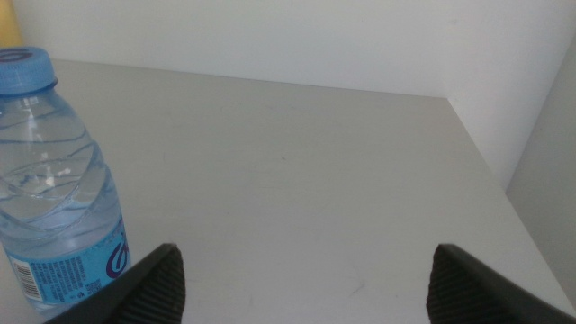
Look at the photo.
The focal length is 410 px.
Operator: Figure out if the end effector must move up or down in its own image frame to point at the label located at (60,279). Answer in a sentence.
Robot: To be aimed dead at the label located at (60,279), I should move in my camera view down.
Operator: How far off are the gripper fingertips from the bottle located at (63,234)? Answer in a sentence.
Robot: Measured from the fingertips, the bottle located at (63,234) is 15.2 centimetres away.
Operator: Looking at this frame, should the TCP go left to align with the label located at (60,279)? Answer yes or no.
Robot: Yes.
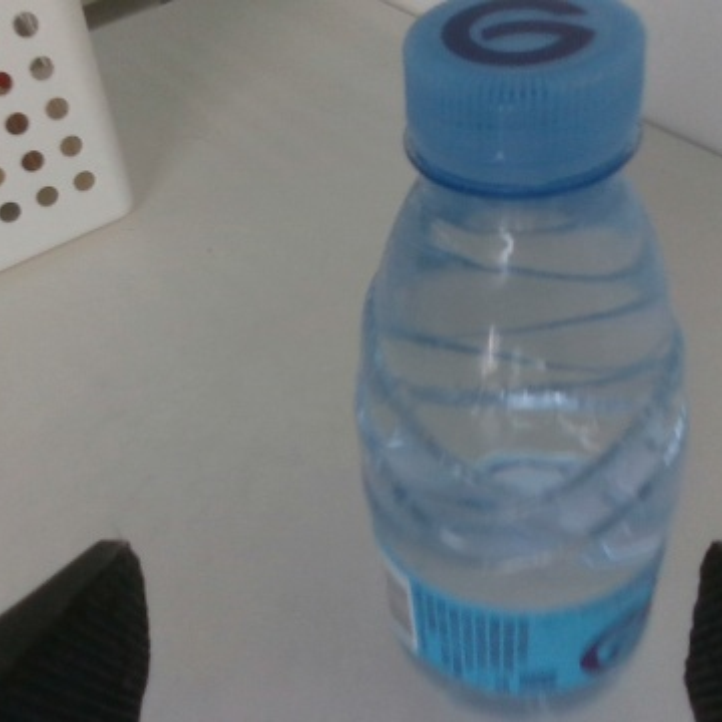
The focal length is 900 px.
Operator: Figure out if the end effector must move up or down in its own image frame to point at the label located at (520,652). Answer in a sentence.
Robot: To be aimed dead at the label located at (520,652), I should move in my camera view down.
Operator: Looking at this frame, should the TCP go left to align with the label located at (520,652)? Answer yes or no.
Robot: No.
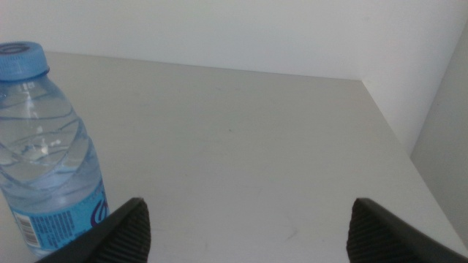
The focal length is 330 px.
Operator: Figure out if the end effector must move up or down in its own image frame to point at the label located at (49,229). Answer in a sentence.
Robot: To be aimed dead at the label located at (49,229), I should move in my camera view down.
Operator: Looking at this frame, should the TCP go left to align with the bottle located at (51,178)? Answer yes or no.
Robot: Yes.
